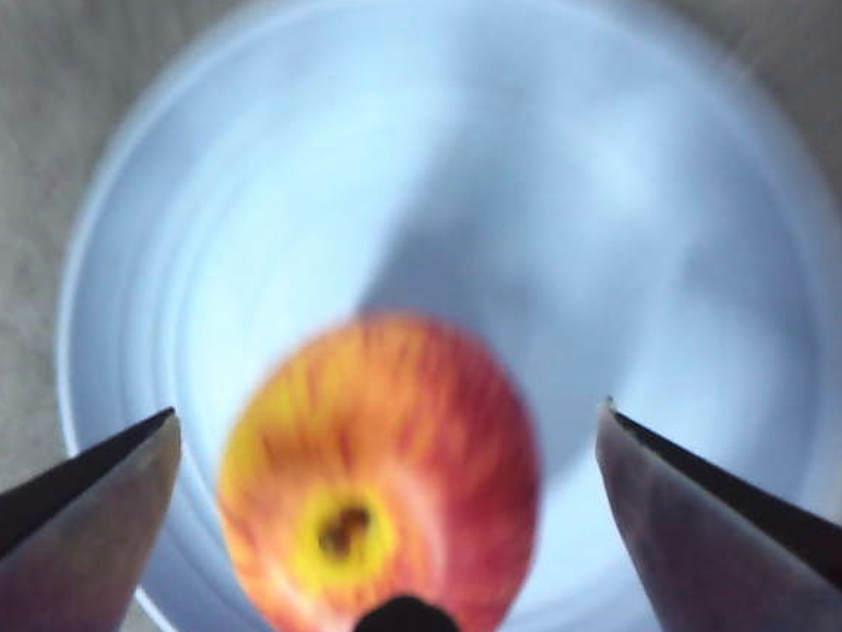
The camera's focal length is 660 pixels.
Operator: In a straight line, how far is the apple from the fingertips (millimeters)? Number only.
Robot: 10
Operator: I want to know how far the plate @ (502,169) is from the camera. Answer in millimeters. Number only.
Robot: 178
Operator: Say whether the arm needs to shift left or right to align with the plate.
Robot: right
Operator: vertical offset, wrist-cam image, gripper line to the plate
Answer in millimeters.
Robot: up 40
